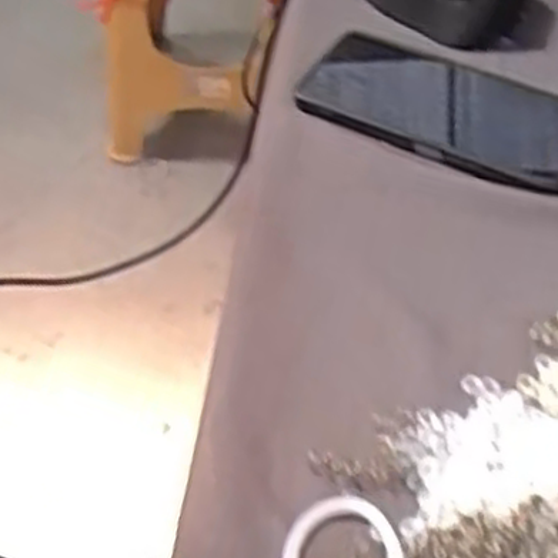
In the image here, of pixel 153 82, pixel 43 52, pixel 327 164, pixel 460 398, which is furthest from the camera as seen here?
pixel 43 52

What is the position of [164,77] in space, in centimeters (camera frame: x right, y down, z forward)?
(-17.3, -29.9, 147.2)

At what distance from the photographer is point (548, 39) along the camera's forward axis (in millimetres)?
623

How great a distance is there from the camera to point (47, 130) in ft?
5.32

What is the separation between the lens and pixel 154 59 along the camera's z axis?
57.56 inches

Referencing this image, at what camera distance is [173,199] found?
5.121 ft

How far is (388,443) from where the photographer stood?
410 millimetres

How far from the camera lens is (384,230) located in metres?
0.52

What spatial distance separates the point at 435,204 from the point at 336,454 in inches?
6.85

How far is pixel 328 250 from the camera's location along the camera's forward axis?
52.3 centimetres

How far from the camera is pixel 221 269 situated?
4.583 ft

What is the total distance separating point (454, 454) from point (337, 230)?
0.16 meters

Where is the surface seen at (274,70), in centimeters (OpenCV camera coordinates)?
(-0.3, -12.4, 59.1)

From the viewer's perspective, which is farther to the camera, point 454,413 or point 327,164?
point 327,164

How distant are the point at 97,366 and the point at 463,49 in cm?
83.7

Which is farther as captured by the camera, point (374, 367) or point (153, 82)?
point (153, 82)

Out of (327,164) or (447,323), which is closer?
(447,323)

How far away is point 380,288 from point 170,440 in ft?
2.69

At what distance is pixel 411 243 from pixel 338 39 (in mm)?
163

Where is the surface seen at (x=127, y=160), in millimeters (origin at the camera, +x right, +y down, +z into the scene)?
(-246, -189, 1573)

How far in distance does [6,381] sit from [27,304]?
0.12 metres

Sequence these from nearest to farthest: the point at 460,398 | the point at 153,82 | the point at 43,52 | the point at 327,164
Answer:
the point at 460,398 < the point at 327,164 < the point at 153,82 < the point at 43,52

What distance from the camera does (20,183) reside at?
159.1 centimetres
